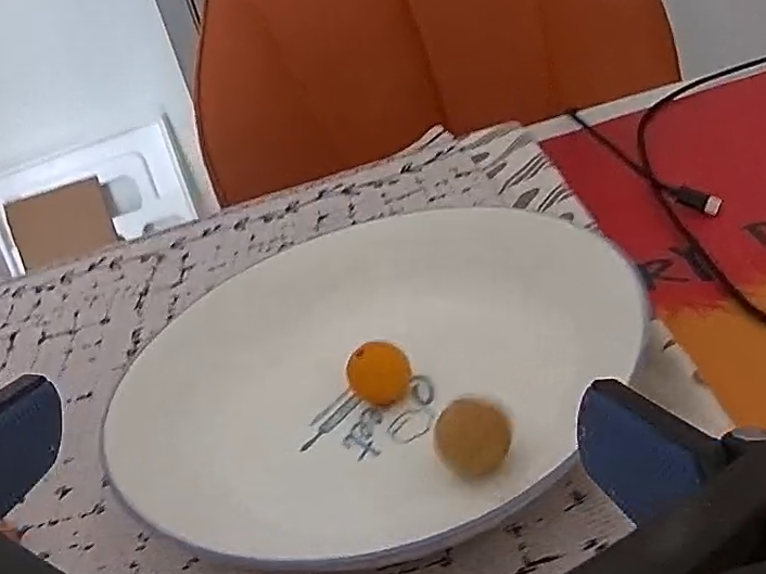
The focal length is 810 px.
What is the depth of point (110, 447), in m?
0.28
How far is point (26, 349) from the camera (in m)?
0.45
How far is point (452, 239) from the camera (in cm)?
35.7
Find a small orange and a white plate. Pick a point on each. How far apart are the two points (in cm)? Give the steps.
Small orange: at (379, 371), depth ≈ 30.2 cm
White plate: at (511, 307), depth ≈ 32.3 cm
Difference in the image plane ≈ 6.0 cm
Depth difference = 32.3 − 30.2 = 2.1 cm
Total distance = √(difference in the image plane² + depth difference²) = √(6.0² + 2.1²) = 6.4 cm
